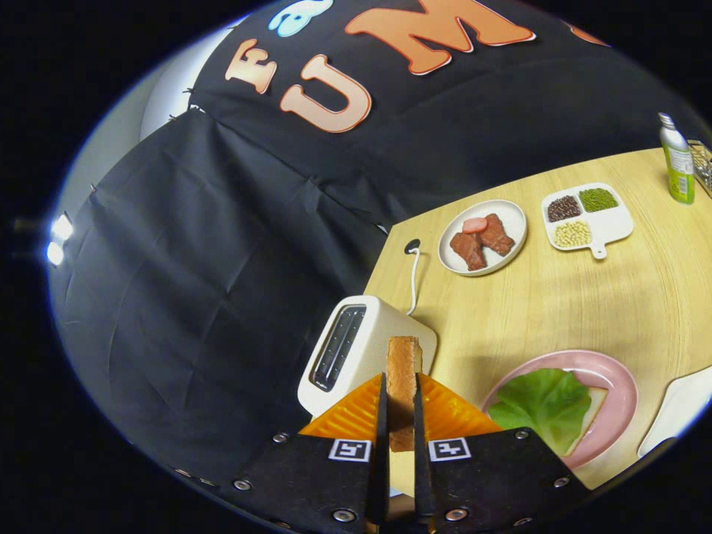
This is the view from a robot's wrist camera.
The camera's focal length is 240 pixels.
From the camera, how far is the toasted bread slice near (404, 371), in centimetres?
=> 11.8
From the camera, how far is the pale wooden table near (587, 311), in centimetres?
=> 20.0
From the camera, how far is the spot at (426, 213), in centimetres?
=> 71.7
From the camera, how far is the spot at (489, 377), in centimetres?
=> 26.9
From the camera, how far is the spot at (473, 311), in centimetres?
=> 36.6
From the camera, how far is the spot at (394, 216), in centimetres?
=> 104.2
